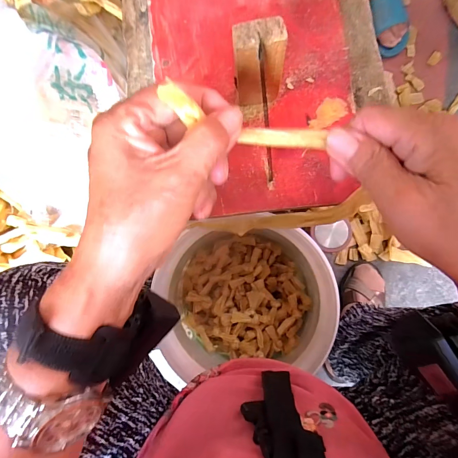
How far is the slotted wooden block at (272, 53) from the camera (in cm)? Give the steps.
Edge pixels: (262, 18), (268, 104)
Physical size: about 6.4 cm
Size in the image = sqrt((268 - 262)^2 + (104 - 18)^2) = 86 px
Focal length: about 320 px
Distance from the camera = focal length * physical size / size in the image = 320 * 6.4 / 86 = 23.8 cm
